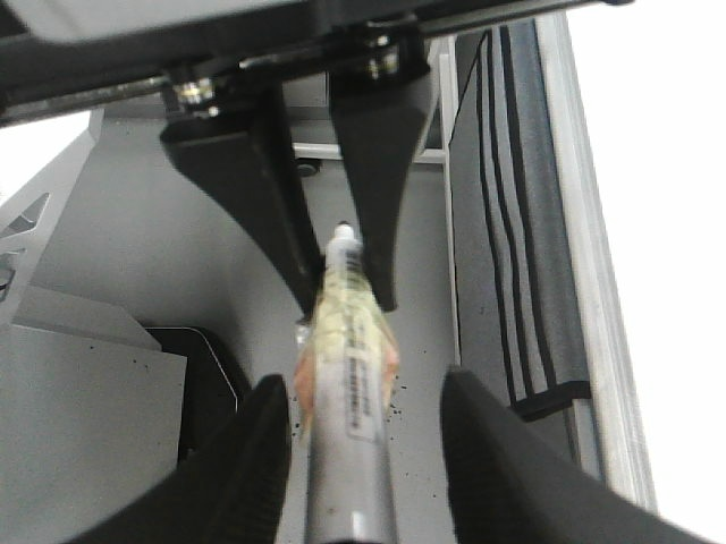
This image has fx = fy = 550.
What is the distance between the camera and the point at (53, 218)? (in centimetres) -> 46.0 cm
I need to know which is nearer the camera, the point at (484, 404) or the point at (539, 504). -> the point at (539, 504)
Compared to the point at (686, 96), how much farther from the lens is the point at (117, 464)? (in centimetres) -> 40.2 cm
Estimate depth: the point at (507, 229). (in centimetres) -> 49.7 cm
Give me the depth of the point at (219, 229). (in centimetres) -> 118.2 cm
